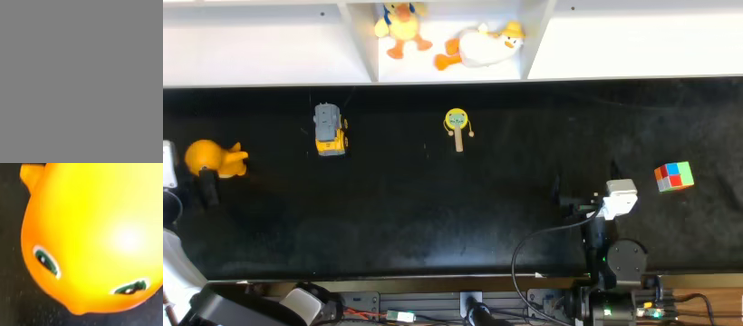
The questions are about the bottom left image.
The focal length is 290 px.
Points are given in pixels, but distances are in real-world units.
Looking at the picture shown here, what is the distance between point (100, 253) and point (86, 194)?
0.061ft

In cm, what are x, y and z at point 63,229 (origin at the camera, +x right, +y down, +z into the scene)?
(-0.6, -0.5, 9.4)

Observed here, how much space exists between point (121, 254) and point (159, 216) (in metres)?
0.017

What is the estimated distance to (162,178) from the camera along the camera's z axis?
3.94 inches

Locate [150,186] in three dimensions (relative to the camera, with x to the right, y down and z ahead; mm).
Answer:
(21, -18, 97)

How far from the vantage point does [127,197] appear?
0.094m

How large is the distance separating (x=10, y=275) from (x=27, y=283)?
0.048 ft

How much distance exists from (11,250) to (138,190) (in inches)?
5.93

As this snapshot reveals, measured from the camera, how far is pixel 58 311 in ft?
0.726

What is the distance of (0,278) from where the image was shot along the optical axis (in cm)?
22.2

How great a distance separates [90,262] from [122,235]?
13 millimetres

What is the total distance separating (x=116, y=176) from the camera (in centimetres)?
9.5

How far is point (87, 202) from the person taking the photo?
0.092 metres

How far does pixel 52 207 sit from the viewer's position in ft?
0.314

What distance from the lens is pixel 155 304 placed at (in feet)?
0.737

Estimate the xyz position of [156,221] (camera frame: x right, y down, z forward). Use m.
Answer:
(0.023, -0.007, 0.098)

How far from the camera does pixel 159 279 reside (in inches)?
4.22

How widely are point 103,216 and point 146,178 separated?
0.019 meters
